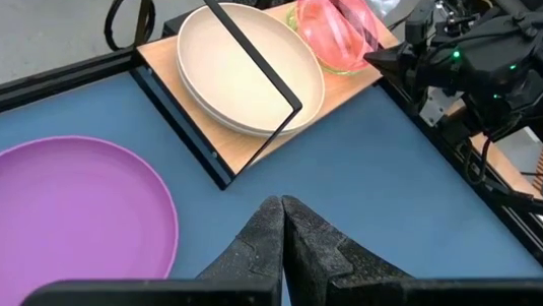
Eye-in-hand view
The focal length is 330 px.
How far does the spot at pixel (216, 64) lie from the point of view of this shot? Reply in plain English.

That's 40.8 cm.

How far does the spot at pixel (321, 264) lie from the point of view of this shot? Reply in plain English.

That's 6.5 cm.

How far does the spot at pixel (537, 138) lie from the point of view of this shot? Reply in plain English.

That's 85.0 cm.

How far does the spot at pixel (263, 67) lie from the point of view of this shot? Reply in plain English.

That's 27.1 cm.

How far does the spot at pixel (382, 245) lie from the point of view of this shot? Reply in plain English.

That's 47.2 cm.

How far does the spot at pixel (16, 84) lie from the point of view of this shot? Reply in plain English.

That's 33.6 cm.

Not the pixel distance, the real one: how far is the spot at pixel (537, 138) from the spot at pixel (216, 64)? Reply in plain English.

Just about 86.0 cm.

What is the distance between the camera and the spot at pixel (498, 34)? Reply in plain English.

37.6 cm.

